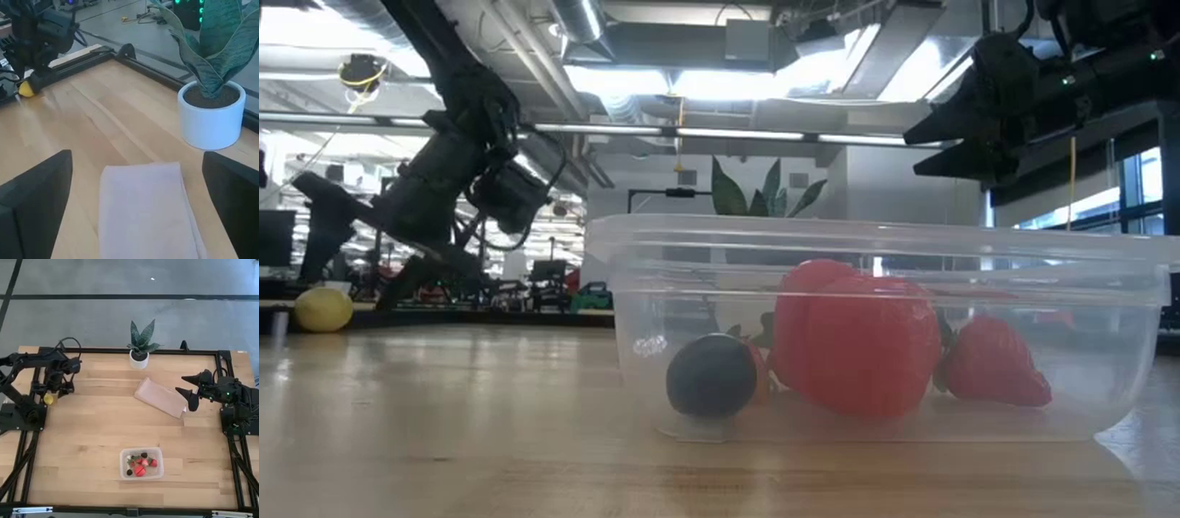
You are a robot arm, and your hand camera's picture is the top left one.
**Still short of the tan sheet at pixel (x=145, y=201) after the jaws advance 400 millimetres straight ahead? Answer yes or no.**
No

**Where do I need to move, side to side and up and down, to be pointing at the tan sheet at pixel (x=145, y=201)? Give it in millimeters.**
24 right, 135 down

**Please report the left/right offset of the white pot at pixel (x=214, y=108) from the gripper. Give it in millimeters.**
124 right

